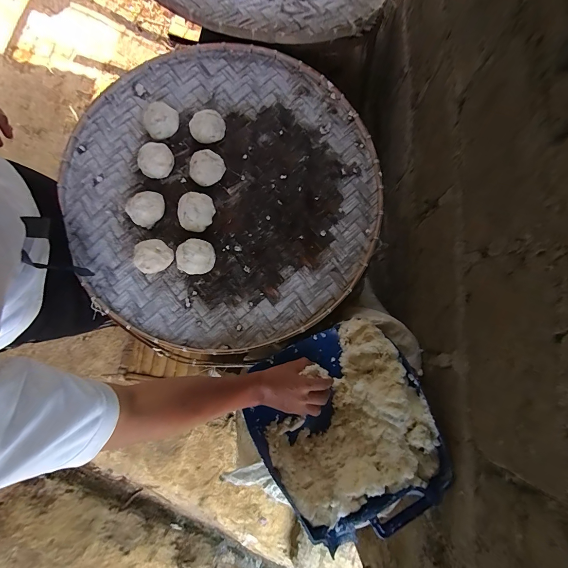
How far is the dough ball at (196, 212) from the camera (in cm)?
63.6
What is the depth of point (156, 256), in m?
0.592
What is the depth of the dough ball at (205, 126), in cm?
67.9
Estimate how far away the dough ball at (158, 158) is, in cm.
65.4
